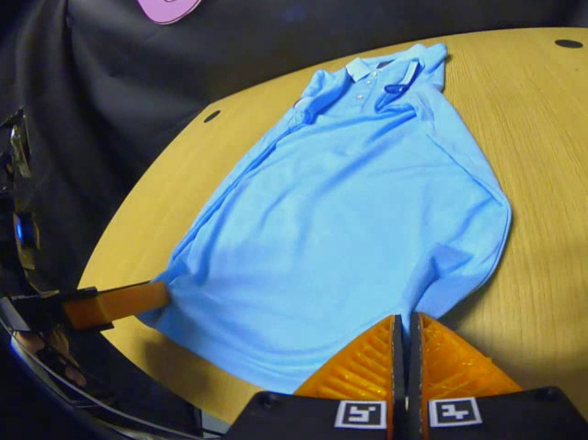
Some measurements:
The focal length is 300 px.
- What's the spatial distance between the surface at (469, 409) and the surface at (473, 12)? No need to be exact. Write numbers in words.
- seventy-one centimetres
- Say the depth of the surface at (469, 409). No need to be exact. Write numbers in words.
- six centimetres
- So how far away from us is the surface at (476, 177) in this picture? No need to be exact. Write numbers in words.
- twenty centimetres
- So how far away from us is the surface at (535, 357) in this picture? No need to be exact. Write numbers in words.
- eleven centimetres
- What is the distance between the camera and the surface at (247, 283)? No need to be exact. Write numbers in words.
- twenty-seven centimetres
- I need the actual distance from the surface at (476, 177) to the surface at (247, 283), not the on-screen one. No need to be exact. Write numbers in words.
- twenty-three centimetres
